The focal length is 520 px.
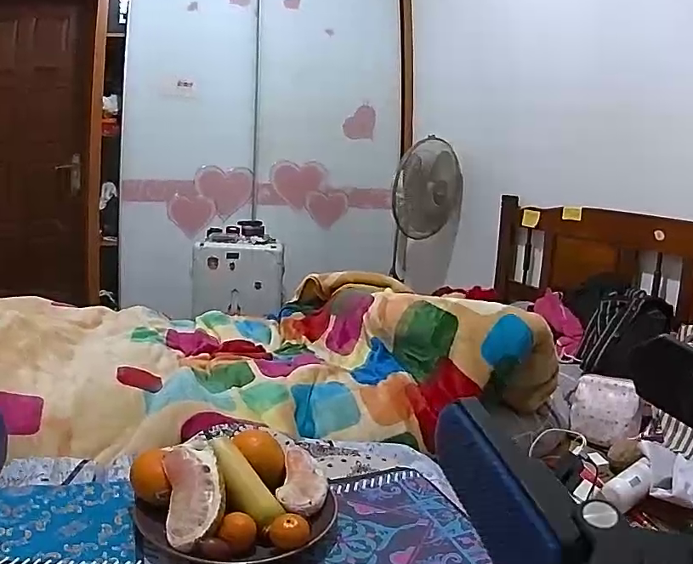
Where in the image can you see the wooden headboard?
[688, 259]

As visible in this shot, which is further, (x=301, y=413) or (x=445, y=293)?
(x=445, y=293)

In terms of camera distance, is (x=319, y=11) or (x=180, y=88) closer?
(x=180, y=88)

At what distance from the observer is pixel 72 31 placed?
2.33m

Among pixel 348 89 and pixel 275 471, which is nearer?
pixel 275 471

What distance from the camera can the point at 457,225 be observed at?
2.30 meters

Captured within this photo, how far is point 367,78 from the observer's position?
2.46 metres

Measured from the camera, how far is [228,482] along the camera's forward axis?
0.45 m

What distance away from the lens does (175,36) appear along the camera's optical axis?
6.793ft

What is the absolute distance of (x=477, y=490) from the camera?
0.11 metres

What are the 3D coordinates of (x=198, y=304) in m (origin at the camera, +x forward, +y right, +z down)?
(1.980, -0.573, 0.088)

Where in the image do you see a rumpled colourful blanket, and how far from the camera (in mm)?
(221, 376), 943 mm

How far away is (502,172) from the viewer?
6.555 feet

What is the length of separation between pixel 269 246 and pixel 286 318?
67.0cm

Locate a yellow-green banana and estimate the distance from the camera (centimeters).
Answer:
[246,484], 44.8 centimeters

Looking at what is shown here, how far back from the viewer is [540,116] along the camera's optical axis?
177.9cm

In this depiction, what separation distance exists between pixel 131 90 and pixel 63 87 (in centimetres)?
68.8

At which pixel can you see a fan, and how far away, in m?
(425, 198), 2.095 m

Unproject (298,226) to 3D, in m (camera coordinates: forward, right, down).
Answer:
(2.429, -0.224, -0.258)

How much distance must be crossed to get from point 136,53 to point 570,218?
1.89 meters

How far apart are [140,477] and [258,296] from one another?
1.58 m
